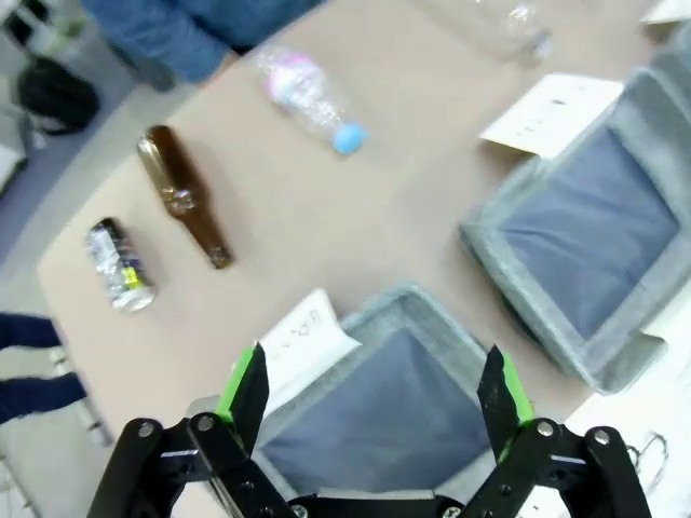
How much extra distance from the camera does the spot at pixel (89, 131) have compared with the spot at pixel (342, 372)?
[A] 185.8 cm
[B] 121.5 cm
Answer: [B]
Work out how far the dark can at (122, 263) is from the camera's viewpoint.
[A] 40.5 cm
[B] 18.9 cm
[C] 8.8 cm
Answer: [A]
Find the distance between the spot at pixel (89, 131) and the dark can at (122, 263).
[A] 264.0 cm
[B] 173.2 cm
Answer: [B]
